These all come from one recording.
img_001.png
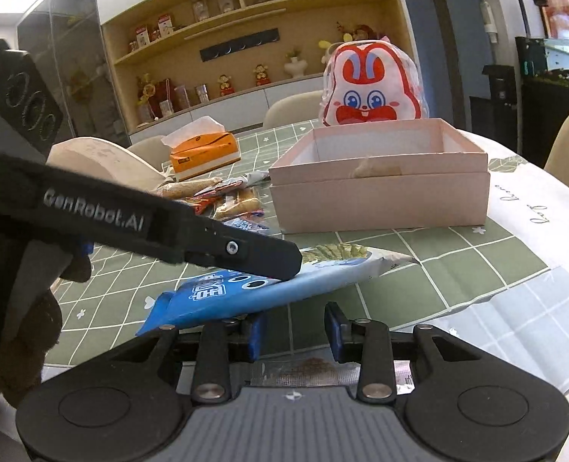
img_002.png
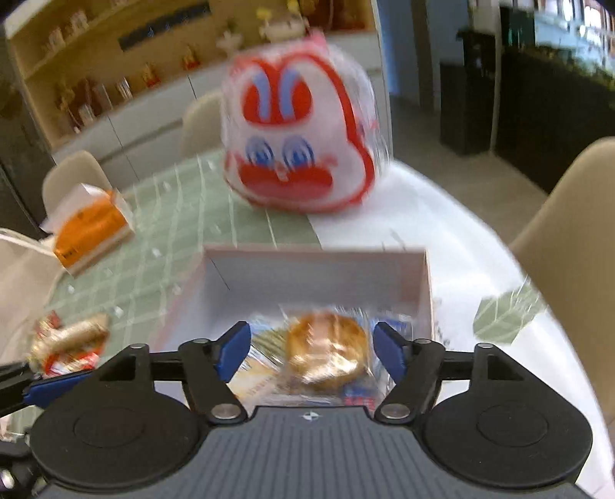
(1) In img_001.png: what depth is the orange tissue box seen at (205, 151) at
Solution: 23.7 in.
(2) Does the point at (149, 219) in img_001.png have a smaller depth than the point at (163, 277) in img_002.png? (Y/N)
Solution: Y.
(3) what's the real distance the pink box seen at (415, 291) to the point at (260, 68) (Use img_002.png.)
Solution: 10.7 in.
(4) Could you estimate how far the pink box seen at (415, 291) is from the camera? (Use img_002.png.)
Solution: 8.7 in.
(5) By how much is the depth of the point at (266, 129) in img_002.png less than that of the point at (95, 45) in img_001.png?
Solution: 36.4 in.
